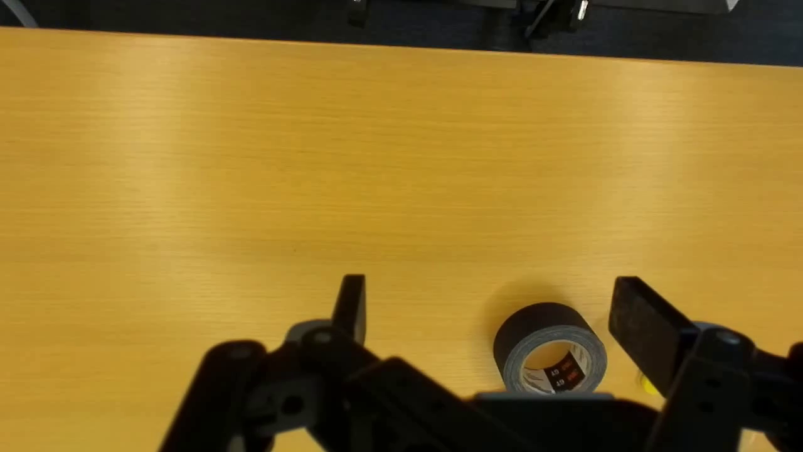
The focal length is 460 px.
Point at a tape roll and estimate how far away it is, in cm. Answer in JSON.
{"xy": [547, 324], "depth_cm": 51.0}
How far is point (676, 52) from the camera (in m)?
1.340
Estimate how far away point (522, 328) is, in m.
0.526
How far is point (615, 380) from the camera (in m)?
0.595
